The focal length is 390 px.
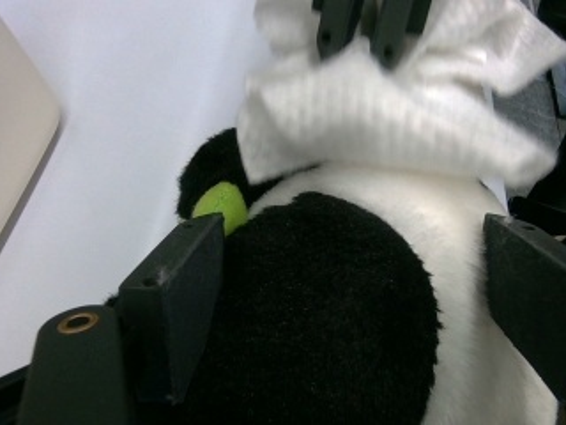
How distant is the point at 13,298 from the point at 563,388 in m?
0.267

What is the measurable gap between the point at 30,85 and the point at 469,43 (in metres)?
0.260

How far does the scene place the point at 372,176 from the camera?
0.111 meters

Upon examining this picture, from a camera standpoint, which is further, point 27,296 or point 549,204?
point 549,204

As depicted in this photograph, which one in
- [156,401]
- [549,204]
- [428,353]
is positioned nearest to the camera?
[156,401]

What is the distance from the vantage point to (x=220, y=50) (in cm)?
32.5

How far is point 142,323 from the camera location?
0.222ft

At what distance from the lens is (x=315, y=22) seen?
125 mm

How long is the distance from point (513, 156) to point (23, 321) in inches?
10.10

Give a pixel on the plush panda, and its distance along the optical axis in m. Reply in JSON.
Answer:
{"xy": [359, 293], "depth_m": 0.100}

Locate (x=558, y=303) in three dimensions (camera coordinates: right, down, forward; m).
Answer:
(0.051, 0.017, 0.067)

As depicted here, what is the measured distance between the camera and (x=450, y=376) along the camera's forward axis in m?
0.096

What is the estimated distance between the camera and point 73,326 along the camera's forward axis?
0.067m

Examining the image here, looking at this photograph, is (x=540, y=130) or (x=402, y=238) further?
(x=540, y=130)

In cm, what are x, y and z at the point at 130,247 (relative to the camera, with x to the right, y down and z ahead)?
(-9.4, 2.1, 24.7)

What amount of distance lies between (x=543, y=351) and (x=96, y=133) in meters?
0.299

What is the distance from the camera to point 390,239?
4.12 inches

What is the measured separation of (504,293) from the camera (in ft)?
0.275
